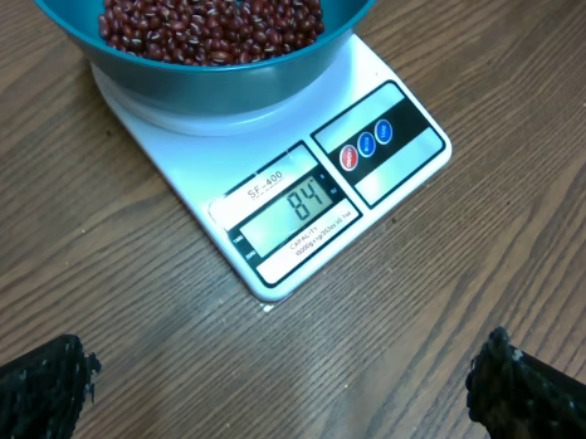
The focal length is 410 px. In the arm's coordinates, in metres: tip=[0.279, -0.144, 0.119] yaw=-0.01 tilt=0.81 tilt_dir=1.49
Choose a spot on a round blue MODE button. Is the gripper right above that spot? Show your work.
Round blue MODE button: pixel (382, 126)
Going straight down, the gripper lands at: (267, 361)
Error right in the picture ≈ 0.064 m
Error up in the picture ≈ 0.134 m
Picture right, in the arm's axes = (cos(yaw), sin(yaw)) = (cos(-0.01), sin(-0.01)) = (1.000, -0.010)
Picture up, in the arm's axes = (-sin(yaw), cos(yaw)) = (0.010, 1.000)
Move = error right × picture right + error up × picture up = 0.064 × (1.000, -0.010) + 0.134 × (0.010, 1.000) = (0.065, 0.133) m
Goal = tip + move = (0.279, -0.144) + (0.065, 0.133) = (0.344, -0.011) m
Length of the move = √(0.065² + 0.133²) = 0.148 m
Lined up (within 0.02 m)? 0.148 ≥ 0.02, so no
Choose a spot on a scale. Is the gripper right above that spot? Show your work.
Scale: pixel (288, 174)
Going straight down, the gripper lands at: (267, 361)
Error right in the picture ≈ 0.008 m
Error up in the picture ≈ 0.098 m
Picture right, in the arm's axes = (cos(yaw), sin(yaw)) = (cos(-0.01), sin(-0.01)) = (1.000, -0.010)
Picture up, in the arm's axes = (-sin(yaw), cos(yaw)) = (0.010, 1.000)
Move = error right × picture right + error up × picture up = 0.008 × (1.000, -0.010) + 0.098 × (0.010, 1.000) = (0.009, 0.098) m
Goal = tip + move = (0.279, -0.144) + (0.009, 0.098) = (0.288, -0.046) m
Length of the move = √(0.009² + 0.098²) = 0.098 m
Lined up (within 0.02 m)? 0.098 ≥ 0.02, so no
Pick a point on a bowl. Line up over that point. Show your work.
Bowl: pixel (190, 89)
Going straight down, the gripper lands at: (267, 361)
Error right in the picture ≈ -0.038 m
Error up in the picture ≈ 0.105 m
Picture right, in the arm's axes = (cos(yaw), sin(yaw)) = (cos(-0.01), sin(-0.01)) = (1.000, -0.010)
Picture up, in the arm's axes = (-sin(yaw), cos(yaw)) = (0.010, 1.000)
Move = error right × picture right + error up × picture up = -0.038 × (1.000, -0.010) + 0.105 × (0.010, 1.000) = (-0.037, 0.105) m
Goal = tip + move = (0.279, -0.144) + (-0.037, 0.105) = (0.242, -0.039) m
Length of the move = √((-0.037)² + 0.105²) = 0.111 m
Lined up before the move (within 0.02 m)? 0.111 ≥ 0.02, so no
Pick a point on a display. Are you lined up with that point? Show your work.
Display: pixel (299, 205)
Going straight down, the gripper lands at: (267, 361)
Error right in the picture ≈ 0.014 m
Error up in the picture ≈ 0.081 m
Picture right, in the arm's axes = (cos(yaw), sin(yaw)) = (cos(-0.01), sin(-0.01)) = (1.000, -0.010)
Picture up, in the arm's axes = (-sin(yaw), cos(yaw)) = (0.010, 1.000)
Move = error right × picture right + error up × picture up = 0.014 × (1.000, -0.010) + 0.081 × (0.010, 1.000) = (0.015, 0.081) m
Goal = tip + move = (0.279, -0.144) + (0.015, 0.081) = (0.294, -0.063) m
Length of the move = √(0.015² + 0.081²) = 0.082 m
Lined up (within 0.02 m)? 0.082 ≥ 0.02, so no
